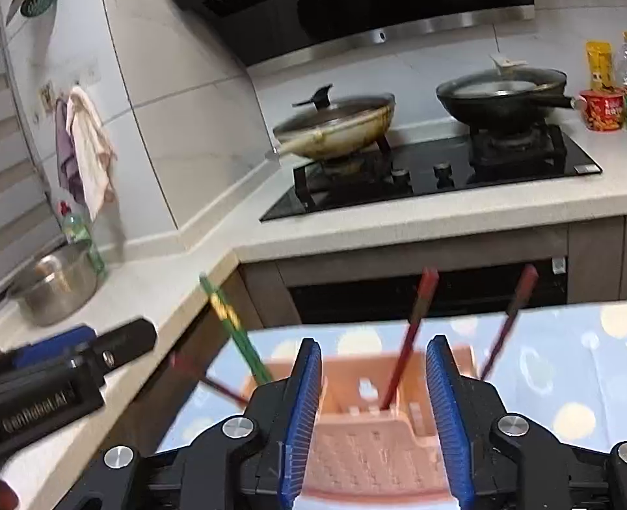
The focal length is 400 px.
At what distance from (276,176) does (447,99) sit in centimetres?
62.3

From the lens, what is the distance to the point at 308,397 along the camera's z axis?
97mm

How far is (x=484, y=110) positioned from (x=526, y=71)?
149mm

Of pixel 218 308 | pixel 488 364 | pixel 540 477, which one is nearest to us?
pixel 540 477

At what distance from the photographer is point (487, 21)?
0.909m

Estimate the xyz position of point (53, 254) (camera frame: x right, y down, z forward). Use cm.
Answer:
(-72.7, -0.1, 94.9)

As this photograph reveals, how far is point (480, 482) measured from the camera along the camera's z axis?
0.061 m

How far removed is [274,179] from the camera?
1.249 m

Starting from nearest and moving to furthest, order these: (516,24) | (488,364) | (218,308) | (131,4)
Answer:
(488,364), (218,308), (131,4), (516,24)

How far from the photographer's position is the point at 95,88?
2.588 feet

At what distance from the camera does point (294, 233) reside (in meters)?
0.821

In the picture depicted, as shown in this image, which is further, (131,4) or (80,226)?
(80,226)

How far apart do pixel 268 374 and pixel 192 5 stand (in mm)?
969

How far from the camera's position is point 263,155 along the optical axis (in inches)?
51.56

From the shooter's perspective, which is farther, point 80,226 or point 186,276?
point 80,226

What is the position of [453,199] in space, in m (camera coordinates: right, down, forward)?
(0.264, -0.107, 0.731)

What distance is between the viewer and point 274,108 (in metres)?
1.301

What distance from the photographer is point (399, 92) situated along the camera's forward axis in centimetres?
114.2

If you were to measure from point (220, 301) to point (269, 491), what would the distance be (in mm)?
283

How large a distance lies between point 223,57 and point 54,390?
1.212 metres

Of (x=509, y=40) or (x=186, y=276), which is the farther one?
(x=509, y=40)

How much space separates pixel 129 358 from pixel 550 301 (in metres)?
0.783

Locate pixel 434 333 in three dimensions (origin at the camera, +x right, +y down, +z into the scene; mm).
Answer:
(150, 99, 485)
